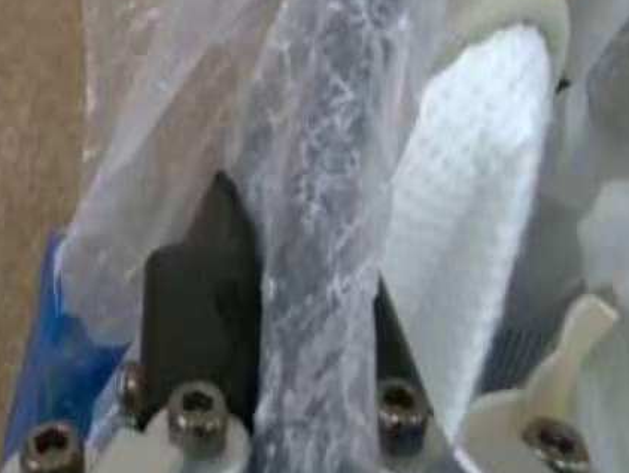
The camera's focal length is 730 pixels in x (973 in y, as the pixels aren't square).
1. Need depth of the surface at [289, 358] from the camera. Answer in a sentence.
The surface at [289, 358] has a depth from the camera of 0.093 m.
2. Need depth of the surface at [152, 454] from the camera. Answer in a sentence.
The surface at [152, 454] has a depth from the camera of 0.082 m.
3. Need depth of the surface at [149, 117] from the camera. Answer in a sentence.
The surface at [149, 117] has a depth from the camera of 0.126 m.
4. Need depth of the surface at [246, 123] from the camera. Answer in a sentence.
The surface at [246, 123] has a depth from the camera of 0.112 m.
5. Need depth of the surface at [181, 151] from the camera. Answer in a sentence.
The surface at [181, 151] has a depth from the camera of 0.126 m.
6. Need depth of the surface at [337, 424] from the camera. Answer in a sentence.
The surface at [337, 424] has a depth from the camera of 0.091 m.
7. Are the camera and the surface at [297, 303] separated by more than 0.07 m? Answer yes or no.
Yes
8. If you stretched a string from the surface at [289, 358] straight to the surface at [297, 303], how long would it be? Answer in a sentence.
The surface at [289, 358] and the surface at [297, 303] are 0.005 m apart.
